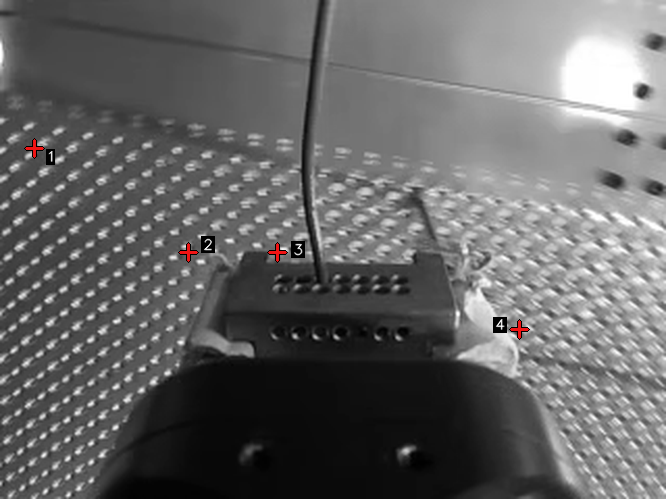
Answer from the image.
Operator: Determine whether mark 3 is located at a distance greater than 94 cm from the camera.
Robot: no
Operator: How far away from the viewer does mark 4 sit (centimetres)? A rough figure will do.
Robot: Roughly 47 cm.
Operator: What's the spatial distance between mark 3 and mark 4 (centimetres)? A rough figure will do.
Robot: approx 19 cm
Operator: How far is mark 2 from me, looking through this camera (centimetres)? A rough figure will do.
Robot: 46 cm from the camera.
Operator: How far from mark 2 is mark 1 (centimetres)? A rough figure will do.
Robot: roughly 12 cm
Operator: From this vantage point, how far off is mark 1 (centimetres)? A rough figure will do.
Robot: It's about 43 cm away.
